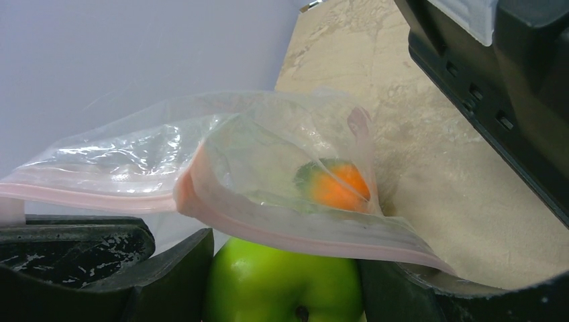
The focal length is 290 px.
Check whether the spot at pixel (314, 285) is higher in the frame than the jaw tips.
No.
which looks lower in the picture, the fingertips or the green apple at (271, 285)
The green apple at (271, 285) is lower in the picture.
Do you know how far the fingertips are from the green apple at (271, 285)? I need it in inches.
It's 1.5 in.
